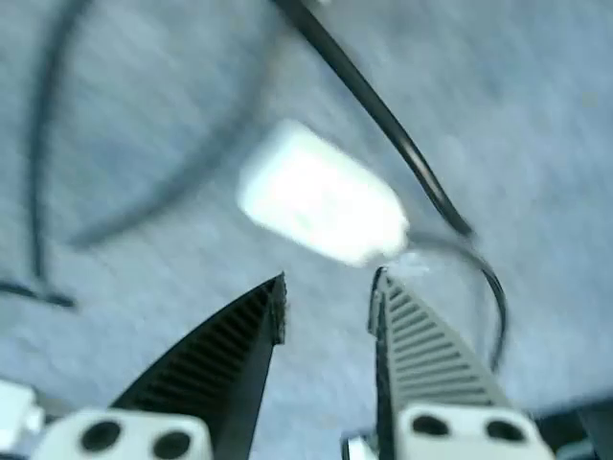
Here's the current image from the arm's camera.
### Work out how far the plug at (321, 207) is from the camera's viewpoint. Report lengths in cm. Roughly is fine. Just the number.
15

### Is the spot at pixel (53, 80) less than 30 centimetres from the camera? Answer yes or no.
Yes.

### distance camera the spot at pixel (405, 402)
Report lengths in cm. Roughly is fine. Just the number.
8

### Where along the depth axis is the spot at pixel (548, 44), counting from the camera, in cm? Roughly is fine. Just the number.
13

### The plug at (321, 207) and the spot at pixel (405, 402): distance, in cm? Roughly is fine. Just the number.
8

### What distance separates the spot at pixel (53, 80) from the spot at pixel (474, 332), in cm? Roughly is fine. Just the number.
21

